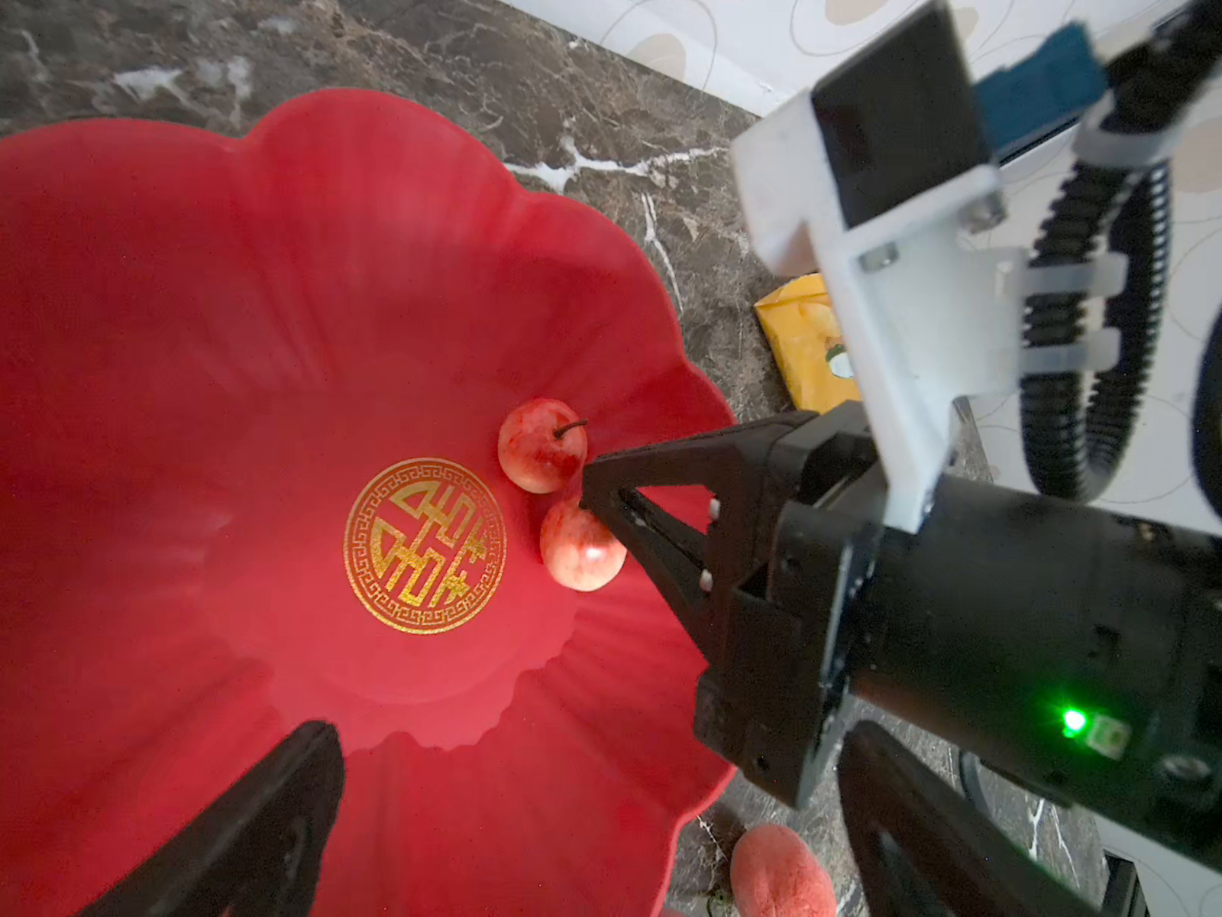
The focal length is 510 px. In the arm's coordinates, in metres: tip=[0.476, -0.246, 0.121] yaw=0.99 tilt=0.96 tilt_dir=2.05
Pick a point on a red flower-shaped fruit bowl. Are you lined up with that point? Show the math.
Red flower-shaped fruit bowl: pixel (101, 358)
Spot straight below the gripper: (416, 701)
Offset right in the image ≈ -0.095 m
Offset up in the image ≈ 0.081 m
Image right, in the arm's axes = (cos(yaw), sin(yaw)) = (cos(0.99), sin(0.99)) = (0.549, 0.836)
Image up, in the arm's axes = (-sin(yaw), cos(yaw)) = (-0.836, 0.549)
Move = offset right × image right + offset up × image up = -0.095 × (0.549, 0.836) + 0.081 × (-0.836, 0.549) = (-0.120, -0.035) m
New position = tip + move = (0.476, -0.246) + (-0.120, -0.035) = (0.356, -0.281) m
Length of the move = √((-0.120)² + (-0.035)²) = 0.125 m
Lined up (within 0.02 m)? 0.125 ≥ 0.02, so no
